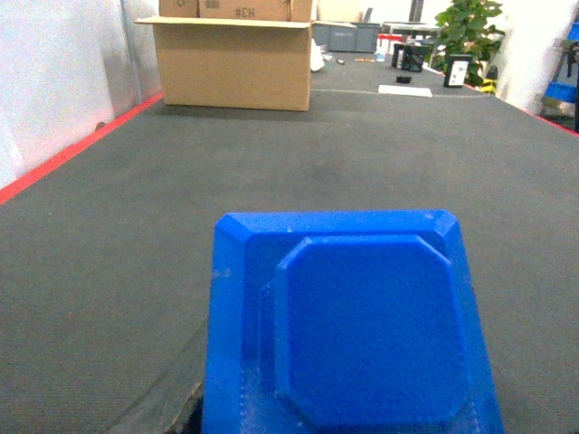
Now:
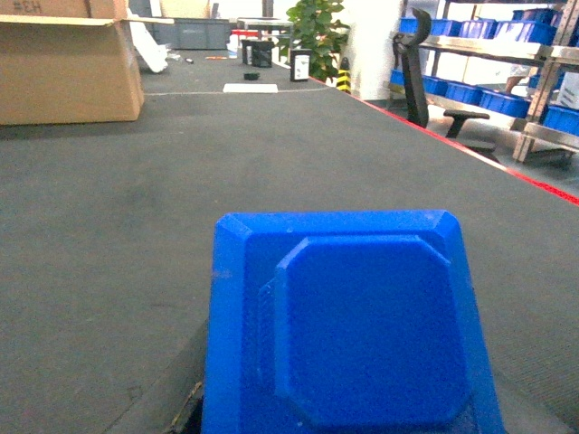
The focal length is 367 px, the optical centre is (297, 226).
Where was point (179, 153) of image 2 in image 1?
[350, 142]
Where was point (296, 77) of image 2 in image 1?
[450, 83]
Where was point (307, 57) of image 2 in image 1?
[466, 63]
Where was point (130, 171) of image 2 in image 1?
[313, 152]
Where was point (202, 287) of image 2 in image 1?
hidden
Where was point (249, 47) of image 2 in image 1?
[401, 51]
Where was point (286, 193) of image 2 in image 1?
[456, 188]
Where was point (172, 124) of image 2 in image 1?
[339, 117]
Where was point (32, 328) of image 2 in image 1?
hidden
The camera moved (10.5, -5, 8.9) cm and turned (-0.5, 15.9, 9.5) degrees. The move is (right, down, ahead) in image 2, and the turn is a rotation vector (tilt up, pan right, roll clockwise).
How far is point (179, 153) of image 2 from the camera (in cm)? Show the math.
Same point in image 1: (350, 142)
Lens distortion: small
Without the rotation = (350, 142) rotated by (0.5, -15.9, -9.5) degrees = (233, 139)
Shift in x = 233 - 179 = 54 px
Pixels from centre = 233 - 297 = -64 px
Depth = (focal length × move right - pixels from centre × move ahead) / shift = (367 × 10.5 - (-64) × 8.9) / 54 = (3853.5 - (-569.6)) / 54 = 4423.1 / 54 = 81.9 cm
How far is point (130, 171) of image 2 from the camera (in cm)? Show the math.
Same point in image 1: (313, 152)
Lens distortion: small
Without the rotation = (313, 152) rotated by (0.5, -15.9, -9.5) degrees = (197, 153)
Shift in x = 197 - 130 = 67 px
Pixels from centre = 197 - 297 = -100 px
Depth = (focal length × move right - pixels from centre × move ahead) / shift = (367 × 10.5 - (-100) × 8.9) / 67 = (3853.5 - (-890)) / 67 = 4743.5 / 67 = 70.8 cm
